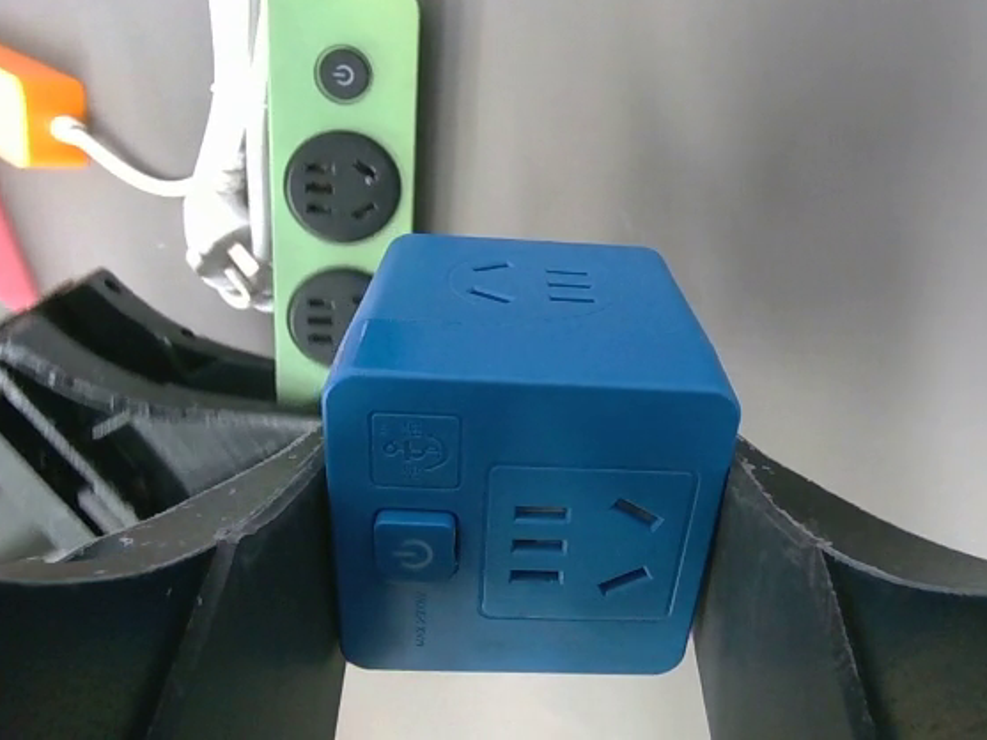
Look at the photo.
Query: Let's figure out how wide the blue cube plug at pixel (534, 413) is. (Unit: mm) Just the number.
Result: 57
Query: The green socket strip at pixel (341, 23) and the blue cube plug at pixel (534, 413): which is further from the camera?
Result: green socket strip
Query: Any idea how far the green socket strip at pixel (341, 23) is from the blue cube plug at pixel (534, 413)? (Unit: mm) Just the number.
Result: 165
